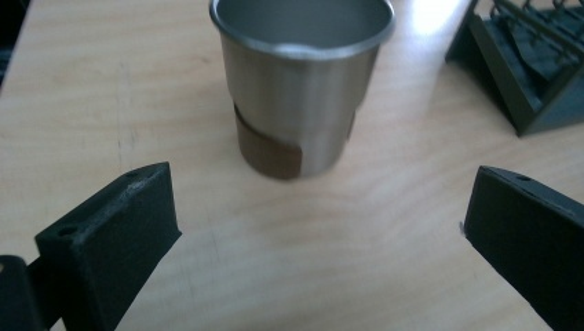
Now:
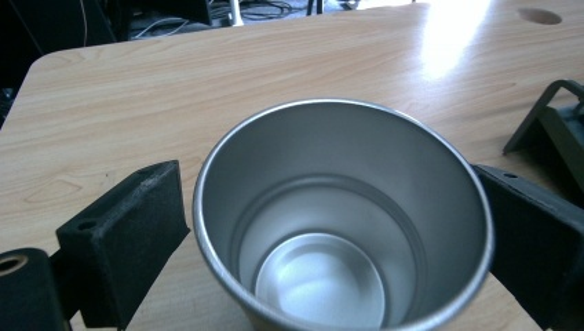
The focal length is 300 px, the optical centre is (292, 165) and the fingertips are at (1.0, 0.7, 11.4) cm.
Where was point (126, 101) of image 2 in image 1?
[132, 14]
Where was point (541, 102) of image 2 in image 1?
[469, 10]
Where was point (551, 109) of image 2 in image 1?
[476, 15]
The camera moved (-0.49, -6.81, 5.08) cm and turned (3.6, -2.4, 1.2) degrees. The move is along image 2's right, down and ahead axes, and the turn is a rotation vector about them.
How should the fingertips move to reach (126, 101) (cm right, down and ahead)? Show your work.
Match in image 1: (132, 14)
Lens distortion: small
With the camera's turn undone = (132, 14) rotated by (-3.6, 2.4, -1.2) degrees = (149, 43)
Shift in y = 43 - 101 = -58 px
Pixels from centre = 43 - 165 = -122 px
Depth = (focal length × move down - pixels from centre × move ahead) / shift = (300 × (-6.81) - (-122) × 5.08) / (-58) = (-2043 - (-619.76)) / (-58) = -1423.24 / (-58) = 24.5 cm
Right of the camera ≈ -13.7 cm
Down from the camera ≈ -5.3 cm
From the fingertips = (right, down, depth) - fingertips = (-13.7, -5.3, 24.5) - (1.0, 0.7, 11.4) = (-14.7, -6.0, 13.1) cm
Would the fingertips close on that exact spot? no
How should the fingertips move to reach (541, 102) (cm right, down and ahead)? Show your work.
Match in image 1: (469, 10)
Lens distortion: small
With the camera's turn undone = (469, 10) rotated by (-3.6, 2.4, -1.2) degrees = (477, 26)
Shift in y = 26 - 102 = -76 px
Pixels from centre = 26 - 165 = -139 px
Depth = (focal length × move down - pixels from centre × move ahead) / shift = (300 × (-6.81) - (-139) × 5.08) / (-76) = (-2043 - (-706.12)) / (-76) = -1336.88 / (-76) = 17.6 cm
Right of the camera ≈ 14.8 cm
Down from the camera ≈ -3.7 cm
From the fingertips = (right, down, depth) - fingertips = (14.8, -3.7, 17.6) - (1.0, 0.7, 11.4) = (13.8, -4.4, 6.2) cm
Would the fingertips close on that exact spot? no
